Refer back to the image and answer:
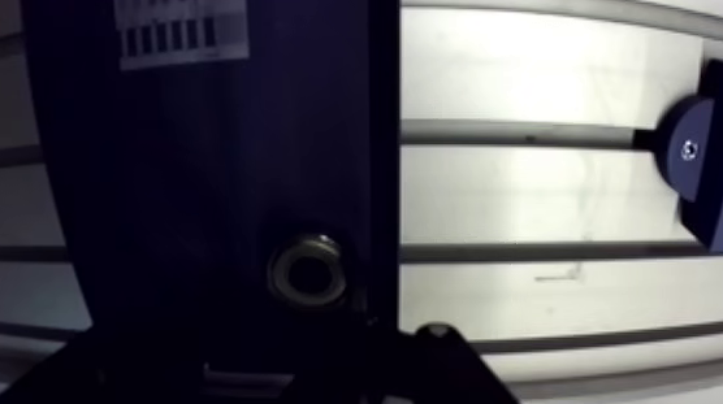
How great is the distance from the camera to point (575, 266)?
0.647ft

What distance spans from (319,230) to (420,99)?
61 mm

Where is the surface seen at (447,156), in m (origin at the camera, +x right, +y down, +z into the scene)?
(0.032, -0.017, 0.181)

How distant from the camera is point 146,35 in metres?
0.16

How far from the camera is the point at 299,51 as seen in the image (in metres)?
0.16

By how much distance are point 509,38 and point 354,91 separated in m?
0.06

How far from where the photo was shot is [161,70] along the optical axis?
164mm

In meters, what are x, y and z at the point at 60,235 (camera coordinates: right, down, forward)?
(-0.140, 0.014, 0.200)

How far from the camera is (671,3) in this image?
0.15m

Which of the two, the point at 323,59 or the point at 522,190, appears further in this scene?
the point at 522,190

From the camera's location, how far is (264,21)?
0.16 m

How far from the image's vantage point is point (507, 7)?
16.1 cm

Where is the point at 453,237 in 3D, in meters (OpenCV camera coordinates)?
(0.036, 0.014, 0.193)

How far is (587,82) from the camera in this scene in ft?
0.54

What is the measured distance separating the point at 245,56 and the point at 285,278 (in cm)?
8.2

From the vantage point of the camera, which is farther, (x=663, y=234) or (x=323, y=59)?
(x=663, y=234)

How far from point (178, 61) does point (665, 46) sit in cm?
17.9

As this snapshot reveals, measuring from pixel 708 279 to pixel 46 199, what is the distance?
314 millimetres

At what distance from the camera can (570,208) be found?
0.19 meters

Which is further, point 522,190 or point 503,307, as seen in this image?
point 503,307
